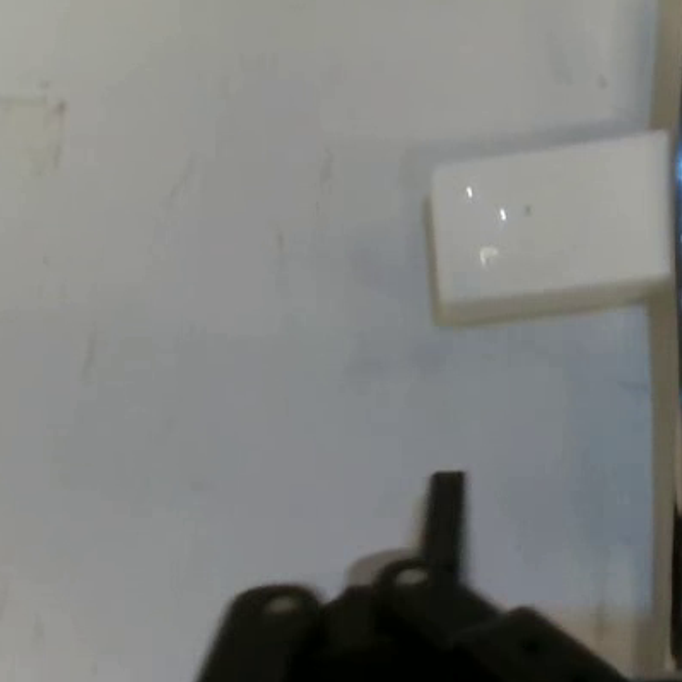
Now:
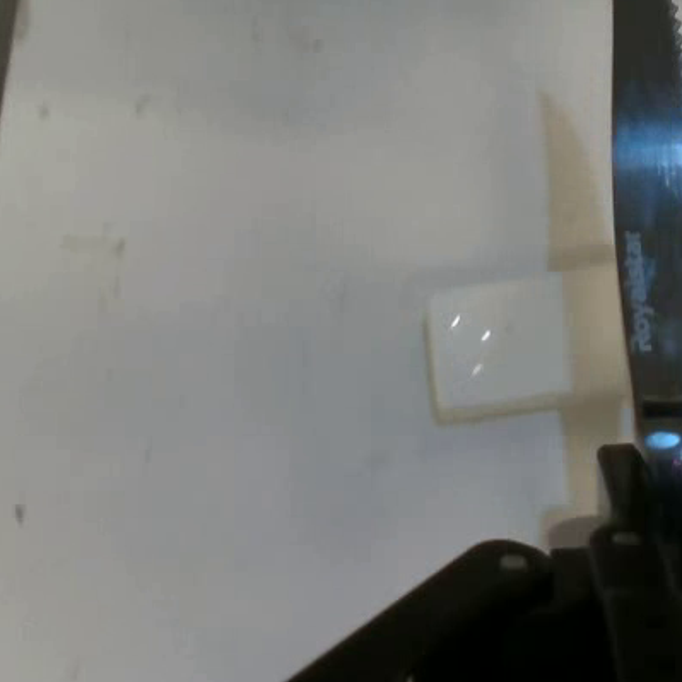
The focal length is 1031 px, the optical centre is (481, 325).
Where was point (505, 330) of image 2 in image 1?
[524, 212]
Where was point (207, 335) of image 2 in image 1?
[165, 216]
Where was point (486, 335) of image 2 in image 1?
[501, 218]
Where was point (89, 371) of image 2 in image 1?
[24, 255]
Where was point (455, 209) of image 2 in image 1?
[466, 70]
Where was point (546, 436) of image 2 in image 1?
[569, 343]
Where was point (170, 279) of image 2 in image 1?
[121, 148]
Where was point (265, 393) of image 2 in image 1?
[234, 286]
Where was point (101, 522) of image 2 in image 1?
[36, 433]
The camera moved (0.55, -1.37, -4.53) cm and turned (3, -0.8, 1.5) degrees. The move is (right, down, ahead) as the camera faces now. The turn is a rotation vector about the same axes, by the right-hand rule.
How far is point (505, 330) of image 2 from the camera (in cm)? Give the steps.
Match in image 1: (524, 212)
Lens distortion: small
With the camera's turn undone = (524, 212) rotated by (-3, 0.8, -1.5) degrees = (536, 265)
Shift in y = 265 − 330 = -65 px
Pixels from centre = 265 − 325 = -60 px
Depth = (focal length × move down − pixels from centre × move ahead) / shift = (1031 × (-1.37) − (-60) × (-4.53)) / (-65) = (-1412.47 − 271.8) / (-65) = -1684.27 / (-65) = 25.9 cm
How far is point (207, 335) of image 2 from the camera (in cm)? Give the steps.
Match in image 1: (165, 216)
Lens distortion: small
With the camera's turn undone = (165, 216) rotated by (-3, 0.8, -1.5) degrees = (180, 279)
Shift in y = 279 − 335 = -56 px
Pixels from centre = 279 − 325 = -46 px
Depth = (focal length × move down − pixels from centre × move ahead) / shift = (1031 × (-1.37) − (-46) × (-4.53)) / (-56) = (-1412.47 − 208.38) / (-56) = -1620.85 / (-56) = 28.9 cm
